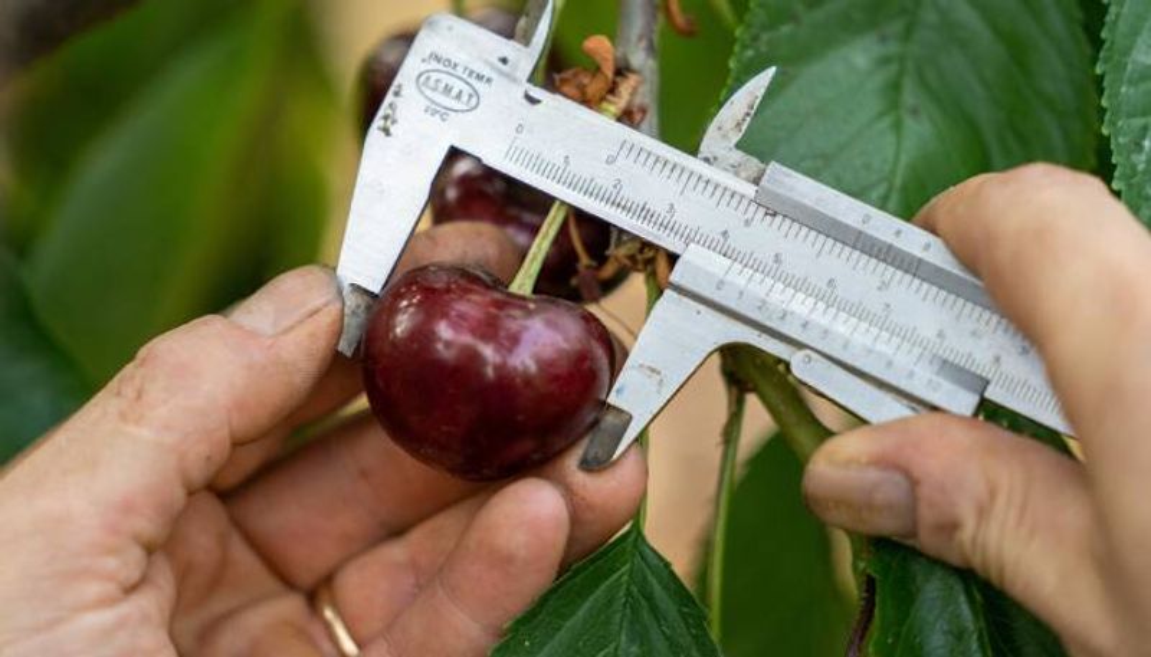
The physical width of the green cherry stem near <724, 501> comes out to 0.002 meters.
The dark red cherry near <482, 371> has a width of 0.032 meters.
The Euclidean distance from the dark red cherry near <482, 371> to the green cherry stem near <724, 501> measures 0.047 meters.
